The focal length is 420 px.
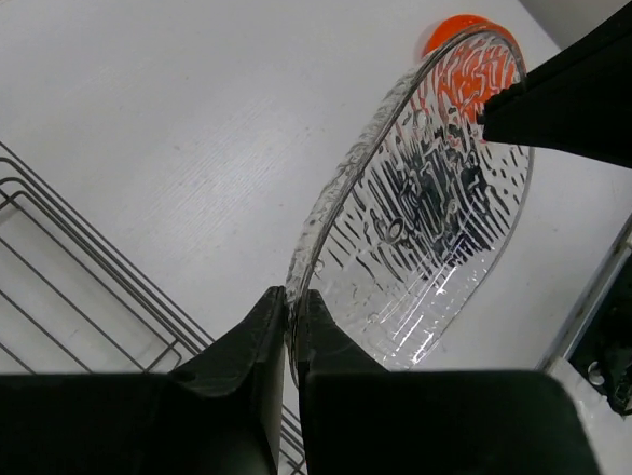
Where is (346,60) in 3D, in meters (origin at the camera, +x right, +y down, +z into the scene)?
(0.036, -0.210, 0.508)

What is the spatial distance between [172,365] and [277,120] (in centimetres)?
27.9

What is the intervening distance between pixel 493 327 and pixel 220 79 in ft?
1.41

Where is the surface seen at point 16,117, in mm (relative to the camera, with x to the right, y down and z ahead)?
(-282, -113, 392)

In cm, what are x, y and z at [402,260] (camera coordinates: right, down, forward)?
(3.7, 1.0, 18.0)

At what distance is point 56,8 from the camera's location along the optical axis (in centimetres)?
41.9

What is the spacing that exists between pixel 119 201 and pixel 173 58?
16.3 cm

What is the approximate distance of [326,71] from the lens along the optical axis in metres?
0.50

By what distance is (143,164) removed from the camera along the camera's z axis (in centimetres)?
42.0

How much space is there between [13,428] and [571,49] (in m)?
0.20

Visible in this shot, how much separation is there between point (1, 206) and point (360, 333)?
0.37 metres

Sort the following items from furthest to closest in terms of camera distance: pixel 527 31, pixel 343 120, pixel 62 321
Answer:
pixel 527 31 → pixel 343 120 → pixel 62 321

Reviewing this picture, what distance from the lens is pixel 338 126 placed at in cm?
49.2

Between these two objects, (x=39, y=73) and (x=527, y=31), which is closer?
(x=39, y=73)

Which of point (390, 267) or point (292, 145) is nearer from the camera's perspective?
point (390, 267)

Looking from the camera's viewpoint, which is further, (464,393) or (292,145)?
(292,145)

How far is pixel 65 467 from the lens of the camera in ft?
0.10

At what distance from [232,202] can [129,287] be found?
0.13 metres

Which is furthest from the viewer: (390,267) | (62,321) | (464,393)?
(62,321)

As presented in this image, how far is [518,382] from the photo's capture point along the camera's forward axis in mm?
34

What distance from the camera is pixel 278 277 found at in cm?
44.3

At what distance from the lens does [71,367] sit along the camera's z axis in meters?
0.37

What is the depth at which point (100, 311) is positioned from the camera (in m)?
0.39
